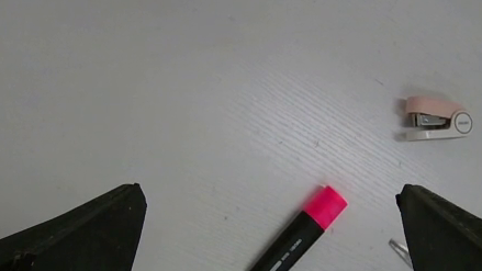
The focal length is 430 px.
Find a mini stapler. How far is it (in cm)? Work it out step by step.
Location: (440, 119)
Edge pixels: (411, 118), (471, 118)
Size in pixels = 471 - 411 = 60 px
Real size: about 5.9 cm
Distance = focal length * real size / size in pixels = 430 * 5.9 / 60 = 42.3 cm
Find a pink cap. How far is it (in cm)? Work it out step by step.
Location: (325, 206)
Edge pixels: (314, 218), (337, 193)
Size in pixels = sqrt((337 - 314)^2 + (218 - 193)^2) = 34 px
Real size: about 3.0 cm
Distance = focal length * real size / size in pixels = 430 * 3.0 / 34 = 37.9 cm
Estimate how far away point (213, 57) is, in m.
0.363
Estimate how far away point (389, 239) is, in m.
0.407
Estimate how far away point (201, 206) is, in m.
0.353
